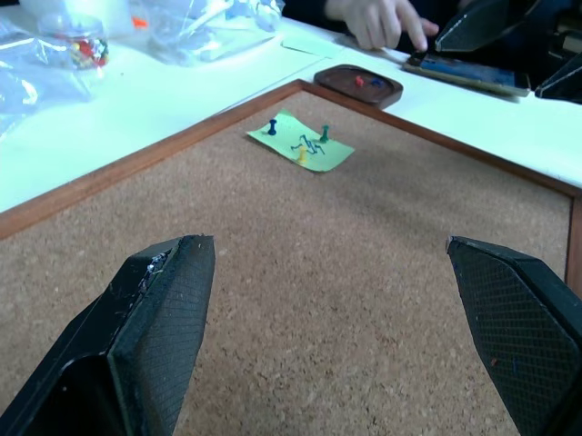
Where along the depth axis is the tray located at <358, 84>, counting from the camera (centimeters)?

40.1cm

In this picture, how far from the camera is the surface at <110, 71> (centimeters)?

37.6cm

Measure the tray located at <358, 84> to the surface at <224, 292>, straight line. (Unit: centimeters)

31.1cm

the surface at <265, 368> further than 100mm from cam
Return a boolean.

true

